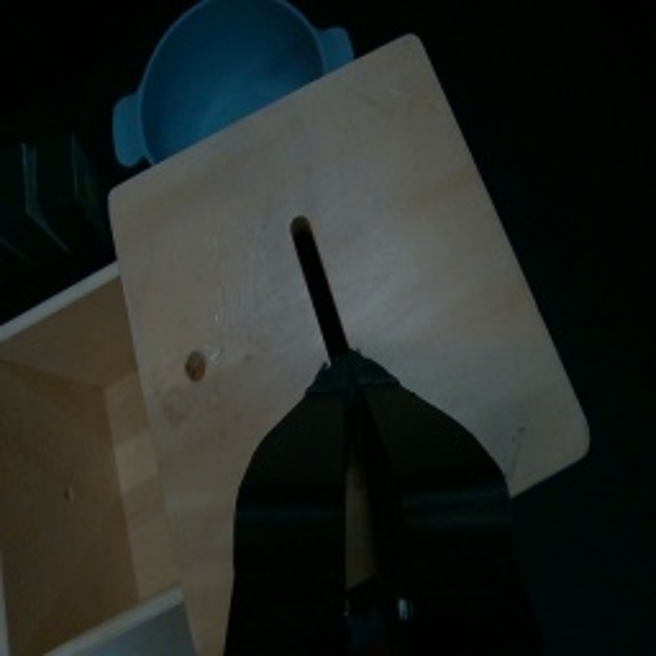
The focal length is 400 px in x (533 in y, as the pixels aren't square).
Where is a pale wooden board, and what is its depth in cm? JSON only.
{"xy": [424, 275], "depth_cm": 15.4}
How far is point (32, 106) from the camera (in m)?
0.323
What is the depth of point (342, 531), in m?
0.071
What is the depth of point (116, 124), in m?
0.254
